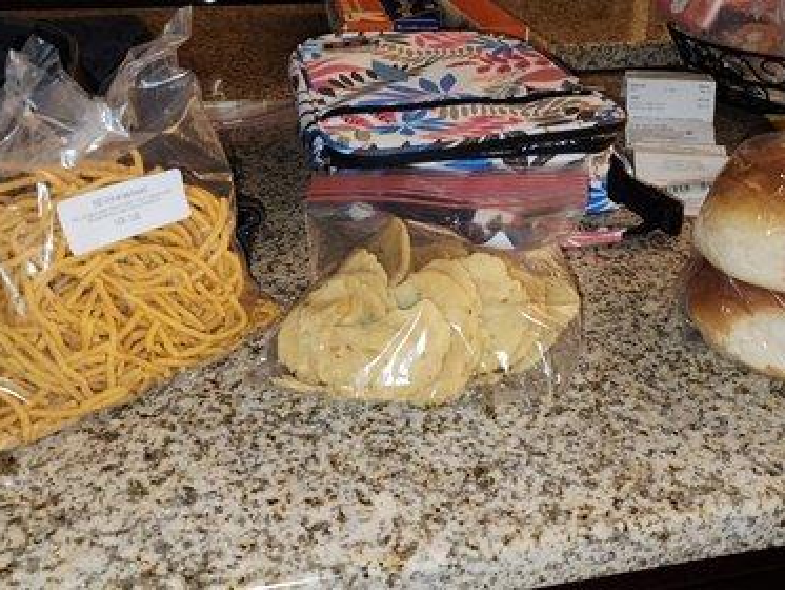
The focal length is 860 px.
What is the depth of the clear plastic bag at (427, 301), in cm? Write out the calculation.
Edges: (273, 337), (576, 337)
Actual span ≈ 20.8 cm
Span in pixels = 576 - 273 = 303 px
Distance = focal length · actual span / span in pixels = 860 · 20.8 / 303 = 59.0 cm
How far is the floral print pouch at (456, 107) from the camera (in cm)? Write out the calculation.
Edges: (296, 103), (620, 105)
Actual span ≈ 26.5 cm
Span in pixels = √((620 - 296)² + (105 - 103)²) = 324 px
Distance = focal length · actual span / span in pixels = 860 · 26.5 / 324 = 70.3 cm
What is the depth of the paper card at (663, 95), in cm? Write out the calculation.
Edges: (622, 93), (716, 97)
Actual span ≈ 10.1 cm
Span in pixels = √((716 - 622)² + (97 - 93)²) = 94 px
Distance = focal length · actual span / span in pixels = 860 · 10.1 / 94 = 92.4 cm
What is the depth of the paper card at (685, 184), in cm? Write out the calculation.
Edges: (632, 159), (727, 159)
Actual span ≈ 9.2 cm
Span in pixels = 727 - 632 = 95 px
Distance = focal length · actual span / span in pixels = 860 · 9.2 / 95 = 83.3 cm
